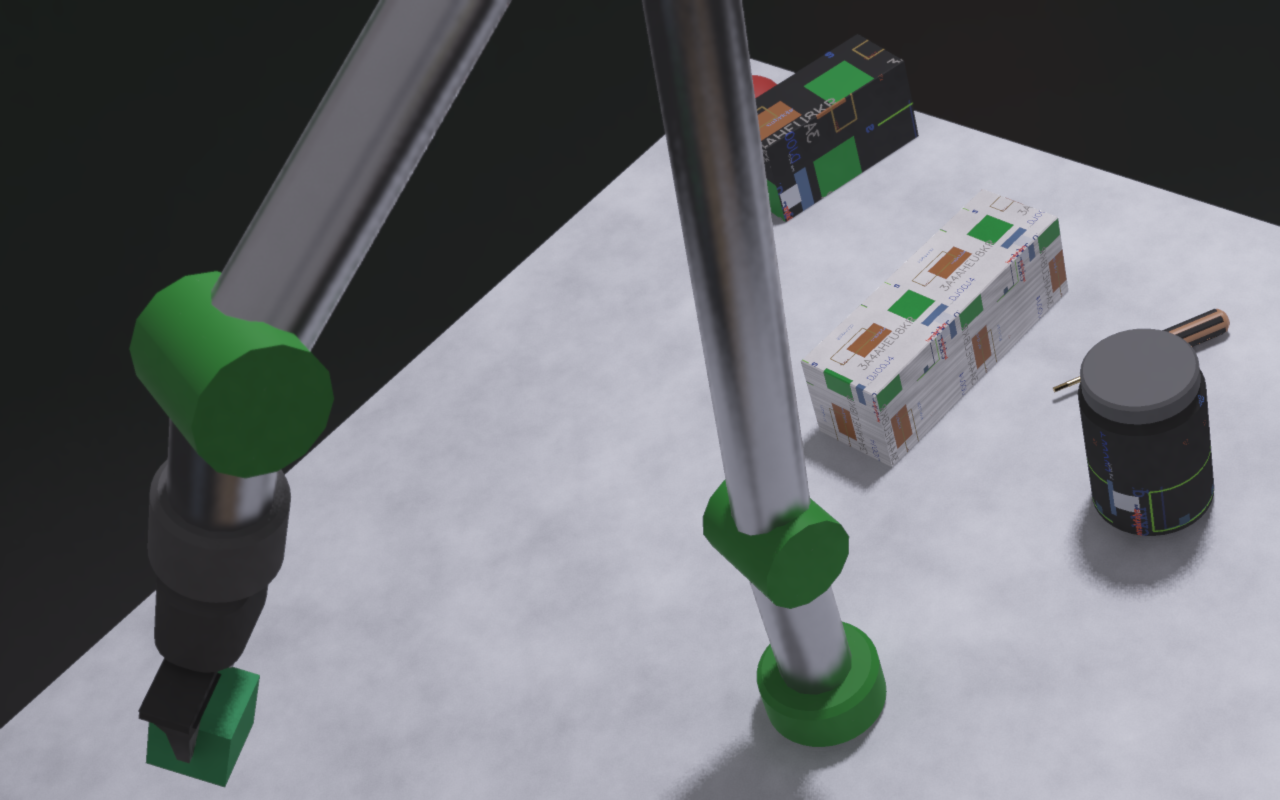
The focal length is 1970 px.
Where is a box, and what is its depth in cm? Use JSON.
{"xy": [832, 123], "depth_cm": 149.3}
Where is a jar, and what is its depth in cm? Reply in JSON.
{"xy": [1146, 432], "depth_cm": 115.0}
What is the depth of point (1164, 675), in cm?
114.6
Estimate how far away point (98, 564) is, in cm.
235.2
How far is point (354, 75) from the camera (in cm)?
74.4
